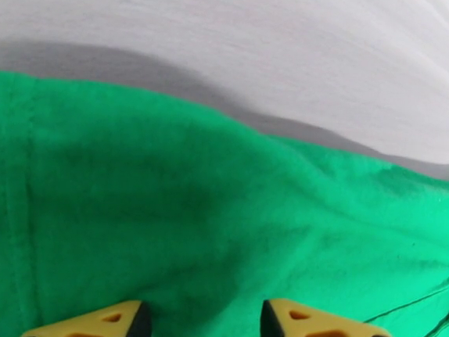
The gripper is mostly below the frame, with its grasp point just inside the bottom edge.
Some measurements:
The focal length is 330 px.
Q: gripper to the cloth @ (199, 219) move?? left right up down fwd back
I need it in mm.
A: Should be 0 mm left, 26 mm up and 20 mm forward.
